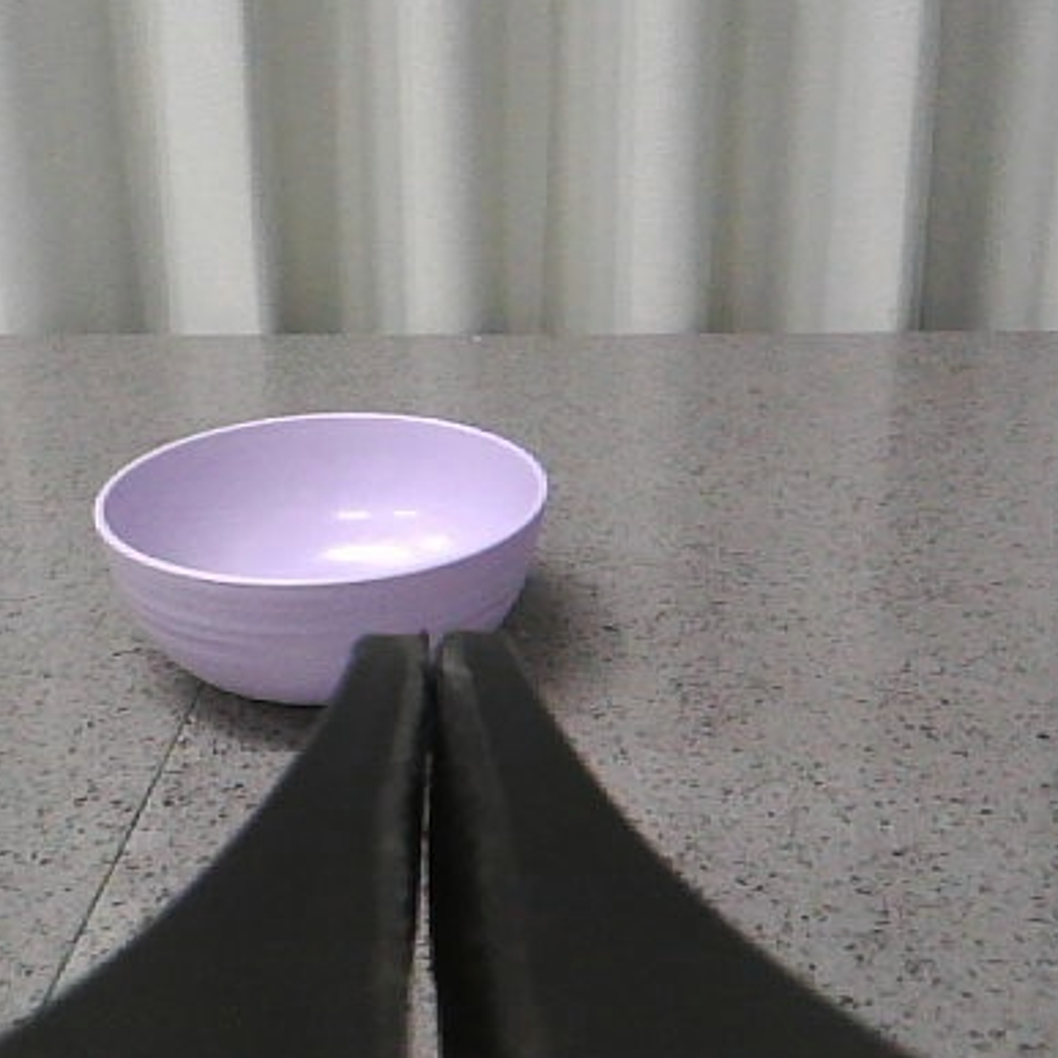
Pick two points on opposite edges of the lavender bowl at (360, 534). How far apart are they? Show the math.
Physical size ≈ 12.5 cm
Endpoints: (132, 610), (542, 474)
Apparent size = √((542 − 132)² + (610 − 474)²) = 432 px
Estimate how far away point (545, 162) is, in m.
0.783
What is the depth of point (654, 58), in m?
0.737
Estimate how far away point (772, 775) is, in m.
0.354
